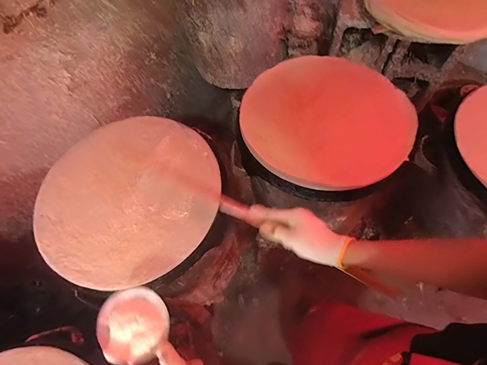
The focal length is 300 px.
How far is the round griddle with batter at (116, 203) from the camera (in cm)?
61.5
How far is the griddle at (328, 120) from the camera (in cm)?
67.4
